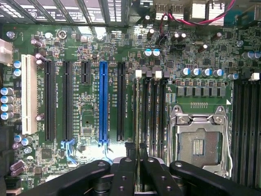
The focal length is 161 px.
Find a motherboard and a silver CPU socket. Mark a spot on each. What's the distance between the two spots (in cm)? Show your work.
Motherboard: at (90, 123), depth ~ 19.0 cm
Silver CPU socket: at (200, 143), depth ~ 19.6 cm
Difference across the image ~ 13.5 cm
Depth difference = 19.6 - 19.0 = 0.6 cm
Total distance = sqrt(difference across the image**2 + depth difference**2) = sqrt(13.5**2 + 0.6**2) = 13.5 cm
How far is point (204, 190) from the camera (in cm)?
8.3
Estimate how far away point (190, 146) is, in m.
0.195
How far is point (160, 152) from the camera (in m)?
0.195
